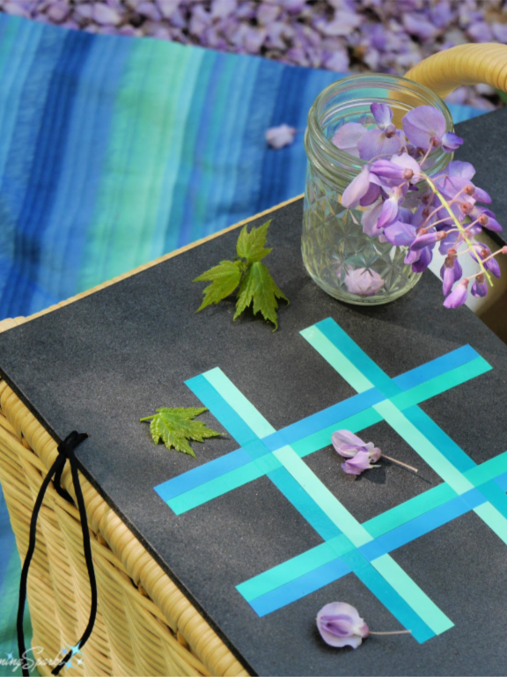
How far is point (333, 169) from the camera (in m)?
1.042
